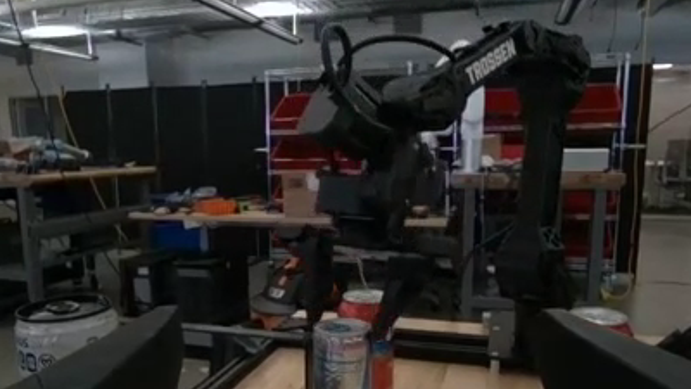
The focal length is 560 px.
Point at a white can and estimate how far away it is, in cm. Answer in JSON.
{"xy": [64, 322], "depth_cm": 31.4}
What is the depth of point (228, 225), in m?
3.02
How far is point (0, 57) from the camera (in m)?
5.04
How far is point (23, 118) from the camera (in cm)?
501.0
